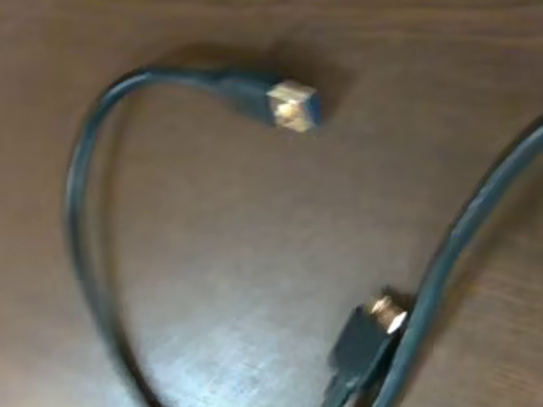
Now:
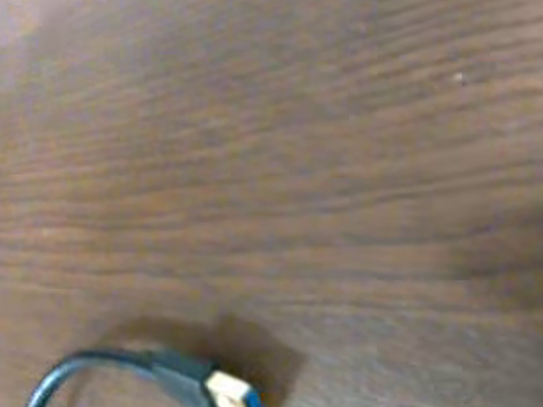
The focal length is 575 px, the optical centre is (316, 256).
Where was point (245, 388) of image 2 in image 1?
[308, 93]
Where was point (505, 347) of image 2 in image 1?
[527, 66]
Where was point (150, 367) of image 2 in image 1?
[212, 80]
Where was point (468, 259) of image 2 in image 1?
out of view
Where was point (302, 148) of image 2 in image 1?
out of view
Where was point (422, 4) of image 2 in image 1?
out of view
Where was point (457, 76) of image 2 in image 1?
out of view
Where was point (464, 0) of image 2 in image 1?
out of view
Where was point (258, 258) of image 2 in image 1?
out of view
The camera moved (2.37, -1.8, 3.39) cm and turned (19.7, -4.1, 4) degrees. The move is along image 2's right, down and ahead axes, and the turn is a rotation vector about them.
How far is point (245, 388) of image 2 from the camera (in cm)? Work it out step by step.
In image 1: (308, 93)
Lens distortion: small
With the camera's turn undone = (308, 93) rotated by (-19.7, 4.1, -4) degrees = (345, 294)
Disparity in x = 345 - 245 = 100 px
Pixels from centre = 345 - 316 = 29 px
Depth = (focal length × move right - pixels from centre × move ahead) / disparity = (575 × 2.37 - 29 × 3.39) / 100 = (1362.75 - 98.31) / 100 = 1264.44 / 100 = 12.6 cm
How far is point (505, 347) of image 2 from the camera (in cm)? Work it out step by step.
In image 1: (527, 66)
Lens distortion: small
With the camera's turn undone = (527, 66) rotated by (-19.7, 4.1, -4) degrees = (555, 253)
Disparity in y = 253 - 347 = -94 px
Pixels from centre = 253 - 256 = -3 px
Depth = (focal length × move down - pixels from centre × move ahead) / disparity = (575 × (-1.8) - (-3) × 3.39) / (-94) = (-1035 - (-10.17)) / (-94) = -1024.83 / (-94) = 10.9 cm
